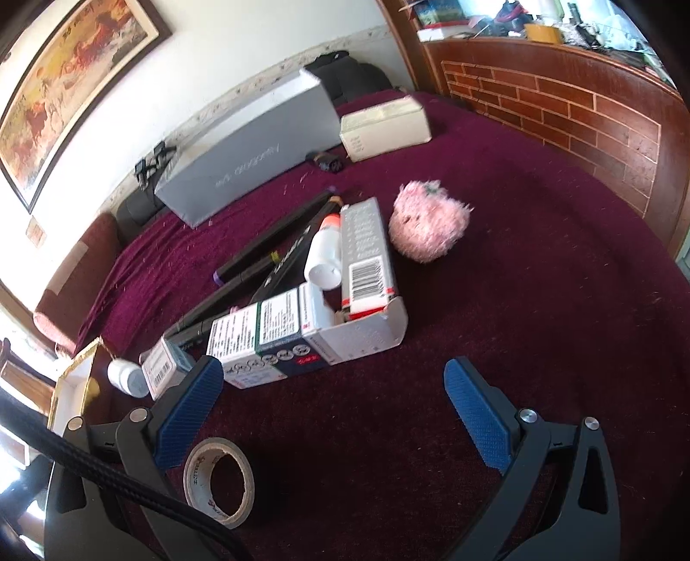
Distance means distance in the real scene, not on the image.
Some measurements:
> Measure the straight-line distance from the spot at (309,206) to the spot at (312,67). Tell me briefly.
Around 55.8 in.
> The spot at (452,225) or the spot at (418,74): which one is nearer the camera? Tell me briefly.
That would be the spot at (452,225).
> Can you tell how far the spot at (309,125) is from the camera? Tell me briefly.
It's 12.1 in away.
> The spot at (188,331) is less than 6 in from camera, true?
no
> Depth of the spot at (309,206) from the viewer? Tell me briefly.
Estimated at 9.6 in.
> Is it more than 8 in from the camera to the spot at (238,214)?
yes
